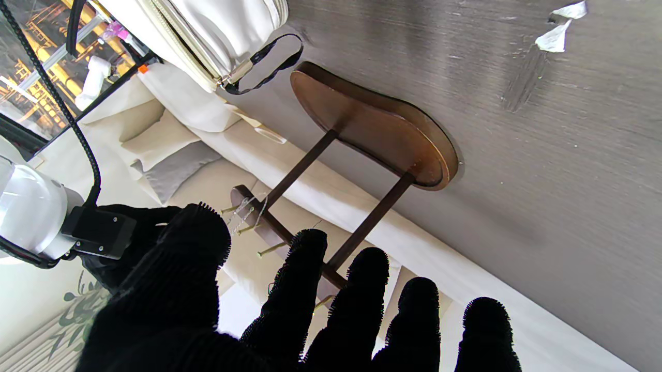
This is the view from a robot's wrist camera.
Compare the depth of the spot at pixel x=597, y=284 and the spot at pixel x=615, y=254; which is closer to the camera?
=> spot at pixel x=615, y=254
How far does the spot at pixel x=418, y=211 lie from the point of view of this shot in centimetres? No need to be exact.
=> 46
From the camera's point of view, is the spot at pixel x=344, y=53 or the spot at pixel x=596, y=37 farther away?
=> spot at pixel x=344, y=53
